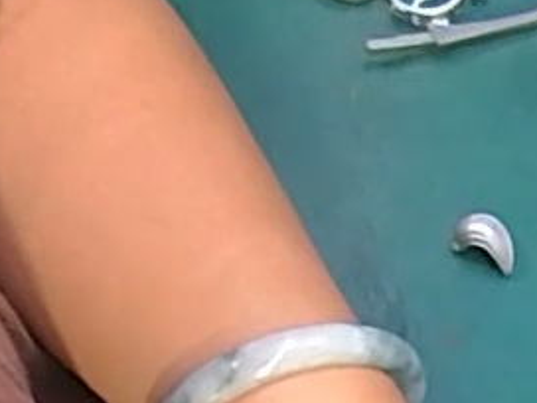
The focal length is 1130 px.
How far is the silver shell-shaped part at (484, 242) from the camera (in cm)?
33.4
